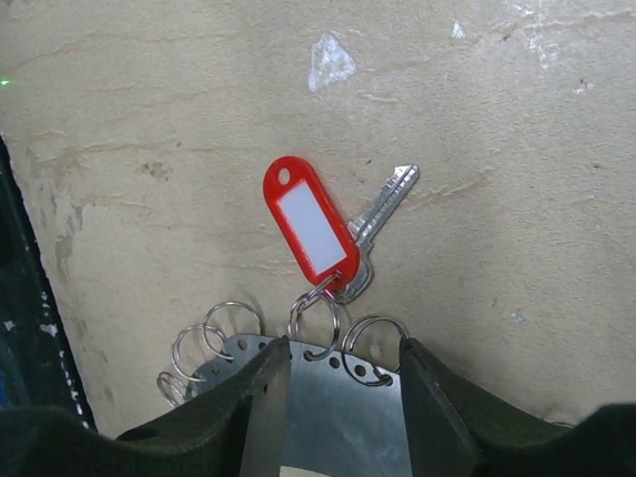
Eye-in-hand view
Of the red-tagged key at x=313, y=222 and the spot at x=34, y=52, nearest the camera position is the red-tagged key at x=313, y=222.
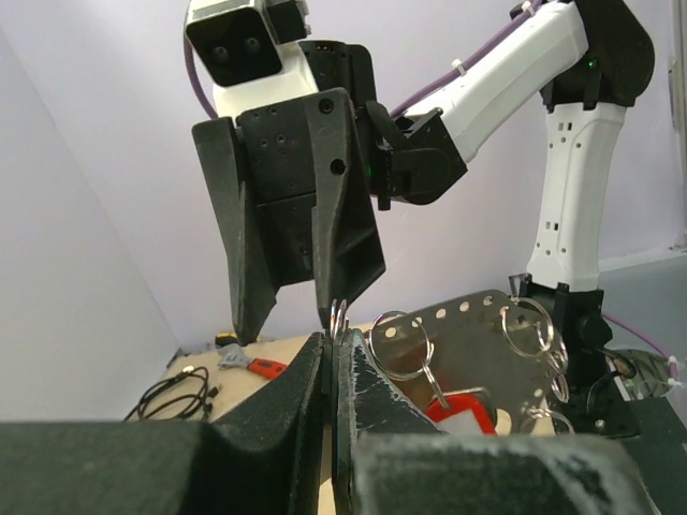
Of the spot at x=207, y=303 and the spot at x=522, y=172, nearest the camera position is the spot at x=522, y=172.
